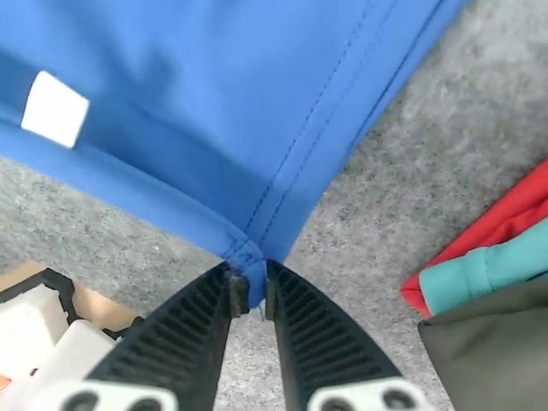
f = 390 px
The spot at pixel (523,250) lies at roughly 13.8 centimeters from the camera.
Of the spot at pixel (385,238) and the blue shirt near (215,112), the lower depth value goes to the blue shirt near (215,112).
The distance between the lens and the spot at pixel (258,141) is 14.3 centimeters.
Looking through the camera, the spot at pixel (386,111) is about 14.3 centimeters away.
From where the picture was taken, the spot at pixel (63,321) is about 20.5 centimeters away.
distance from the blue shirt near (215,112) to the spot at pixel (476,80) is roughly 9.3 centimeters
